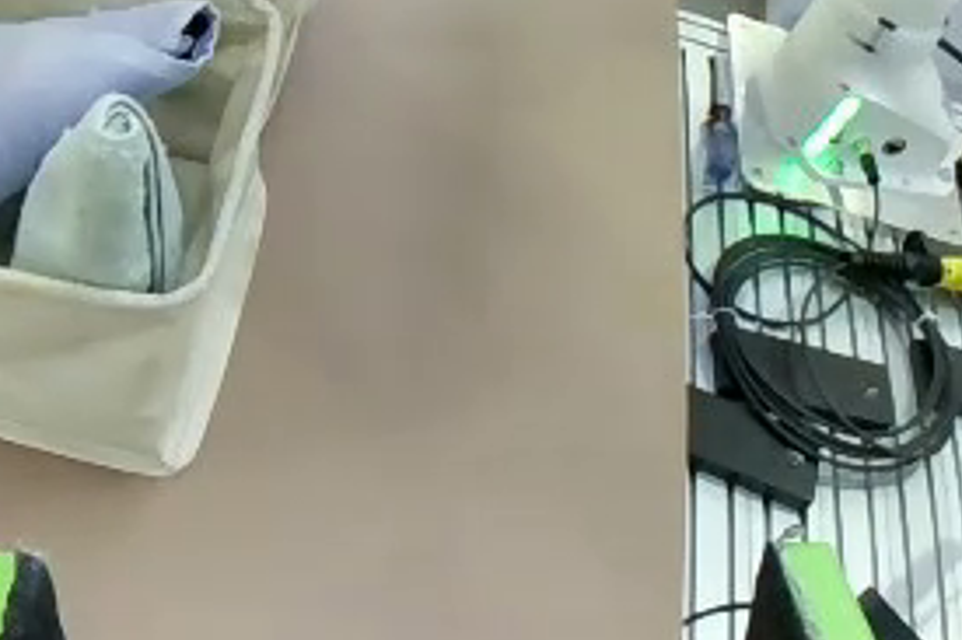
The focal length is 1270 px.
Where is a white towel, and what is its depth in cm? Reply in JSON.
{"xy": [106, 222], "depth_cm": 51.2}
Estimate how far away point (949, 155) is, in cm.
112.4
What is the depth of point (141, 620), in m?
0.563
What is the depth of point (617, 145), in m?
0.851
